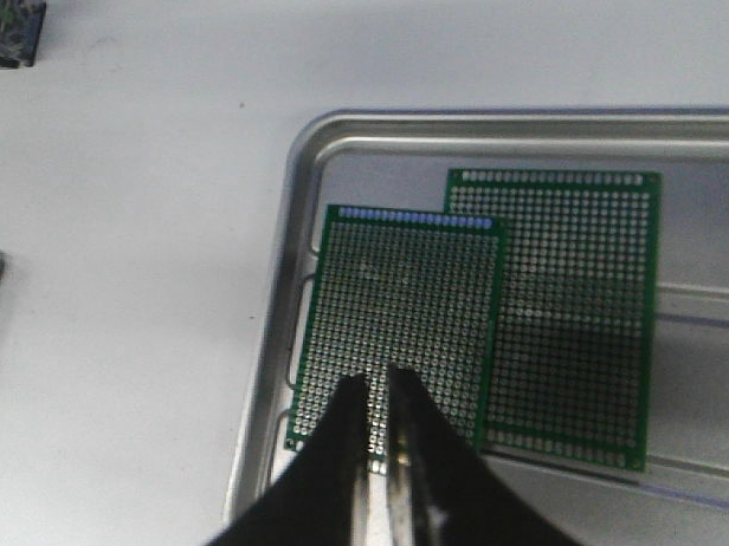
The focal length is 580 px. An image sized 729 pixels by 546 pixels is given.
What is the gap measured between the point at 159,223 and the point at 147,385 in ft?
0.199

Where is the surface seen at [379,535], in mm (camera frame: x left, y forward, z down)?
(-4, 173, 76)

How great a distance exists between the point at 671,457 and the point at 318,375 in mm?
101

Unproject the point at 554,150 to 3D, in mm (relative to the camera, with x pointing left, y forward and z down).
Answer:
(-57, 176, -37)

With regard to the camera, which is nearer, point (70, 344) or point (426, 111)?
point (426, 111)

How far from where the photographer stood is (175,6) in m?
0.243

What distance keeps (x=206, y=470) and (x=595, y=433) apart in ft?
0.405

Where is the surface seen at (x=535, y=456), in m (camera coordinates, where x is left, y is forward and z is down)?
(-0.047, 0.162, 0.050)

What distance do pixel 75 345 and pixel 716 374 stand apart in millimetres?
215

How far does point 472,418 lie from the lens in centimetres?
16.8

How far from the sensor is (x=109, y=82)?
0.811 feet

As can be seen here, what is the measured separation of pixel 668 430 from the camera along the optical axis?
0.153 meters

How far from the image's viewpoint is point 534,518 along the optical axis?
68 millimetres

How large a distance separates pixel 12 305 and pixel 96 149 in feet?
0.237

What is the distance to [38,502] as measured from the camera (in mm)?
217

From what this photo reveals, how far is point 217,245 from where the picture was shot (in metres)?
0.214

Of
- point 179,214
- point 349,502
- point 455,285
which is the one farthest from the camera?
point 179,214

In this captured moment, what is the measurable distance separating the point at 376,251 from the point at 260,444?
0.073 metres

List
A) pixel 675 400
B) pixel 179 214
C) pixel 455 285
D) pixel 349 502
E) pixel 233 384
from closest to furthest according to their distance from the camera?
pixel 349 502, pixel 675 400, pixel 455 285, pixel 233 384, pixel 179 214

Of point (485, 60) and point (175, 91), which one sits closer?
point (485, 60)

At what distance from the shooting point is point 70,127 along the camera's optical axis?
0.250 metres

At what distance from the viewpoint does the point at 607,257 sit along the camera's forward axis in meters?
0.166

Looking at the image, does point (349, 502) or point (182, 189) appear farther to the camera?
point (182, 189)
